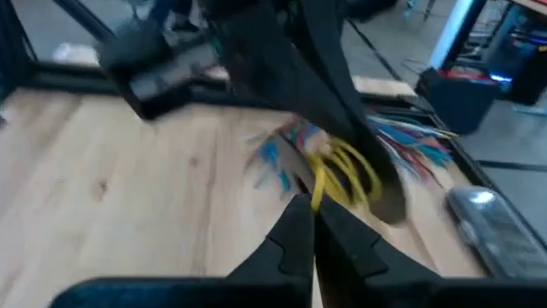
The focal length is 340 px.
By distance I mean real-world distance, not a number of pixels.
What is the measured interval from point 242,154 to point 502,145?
7.383 feet

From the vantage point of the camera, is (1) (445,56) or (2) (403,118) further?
(1) (445,56)

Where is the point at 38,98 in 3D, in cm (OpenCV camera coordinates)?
(-35.8, -8.4, 51.6)

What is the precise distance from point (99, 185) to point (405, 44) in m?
3.397

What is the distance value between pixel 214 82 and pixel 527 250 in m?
0.518

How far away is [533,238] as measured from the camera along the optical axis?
39.6 cm

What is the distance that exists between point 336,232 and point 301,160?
1.339 ft

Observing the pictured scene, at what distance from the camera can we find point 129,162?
44.0 cm

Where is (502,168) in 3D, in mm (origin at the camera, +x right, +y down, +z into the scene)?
(1345, 87, 1925)

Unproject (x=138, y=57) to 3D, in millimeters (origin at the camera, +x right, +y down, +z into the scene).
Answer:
(-66, -47, 165)

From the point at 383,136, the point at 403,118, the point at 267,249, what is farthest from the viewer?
the point at 403,118

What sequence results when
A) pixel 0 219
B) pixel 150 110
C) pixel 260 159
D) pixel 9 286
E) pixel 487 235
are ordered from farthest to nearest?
1. pixel 260 159
2. pixel 487 235
3. pixel 0 219
4. pixel 9 286
5. pixel 150 110

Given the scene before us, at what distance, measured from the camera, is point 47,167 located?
413mm

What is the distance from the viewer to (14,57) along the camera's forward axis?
0.509m

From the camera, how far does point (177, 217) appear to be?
385mm

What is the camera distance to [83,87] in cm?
54.0

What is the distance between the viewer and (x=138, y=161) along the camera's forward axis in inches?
17.51

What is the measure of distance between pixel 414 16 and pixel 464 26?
248.0 centimetres

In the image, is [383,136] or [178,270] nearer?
[178,270]

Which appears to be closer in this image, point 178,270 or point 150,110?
point 150,110

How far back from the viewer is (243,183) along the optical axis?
442mm

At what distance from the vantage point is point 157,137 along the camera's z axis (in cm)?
48.8

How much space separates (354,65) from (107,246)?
2627 mm
